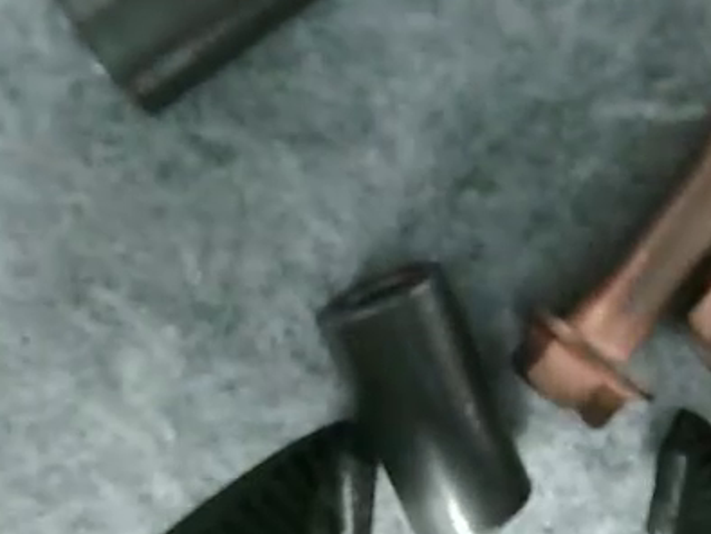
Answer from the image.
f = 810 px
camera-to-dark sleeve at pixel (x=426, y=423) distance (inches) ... 4.1
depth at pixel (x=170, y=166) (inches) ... 4.1
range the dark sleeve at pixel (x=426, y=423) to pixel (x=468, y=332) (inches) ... 0.5
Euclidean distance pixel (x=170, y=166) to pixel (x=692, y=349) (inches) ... 2.9
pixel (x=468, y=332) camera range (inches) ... 4.2
